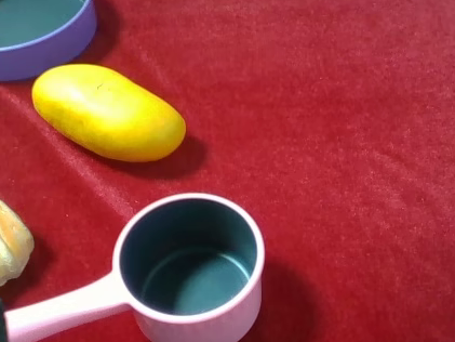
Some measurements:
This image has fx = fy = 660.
**Question:** The small pink plastic saucepan @ x=191, y=273 and the red cloth desktop @ x=389, y=105: which one is nearer to the camera?
**Answer:** The small pink plastic saucepan

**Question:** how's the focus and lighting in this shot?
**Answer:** It's a bit soft and grainy, but bright enough to see the objects clearly.

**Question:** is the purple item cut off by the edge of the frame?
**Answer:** Yes, only part of it is in view.

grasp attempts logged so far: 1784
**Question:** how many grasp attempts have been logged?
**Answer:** 1784 grasp attempts

**Question:** Can I get the width of the smooth yellow-orange oval toy mango @ x=109, y=112, in mm? Roughly is fine.
**Answer:** 60 mm

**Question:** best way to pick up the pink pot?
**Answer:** Grip it by its handle.

**Question:** How far is the small pink plastic saucepan @ x=191, y=273 located from the shallow purple frying pan @ x=12, y=15, in mm? Roughly is fine.
**Answer:** 334 mm

**Question:** Tell me the actual length of the smooth yellow-orange oval toy mango @ x=109, y=112. (in mm) Roughly is fine.
**Answer:** 113 mm

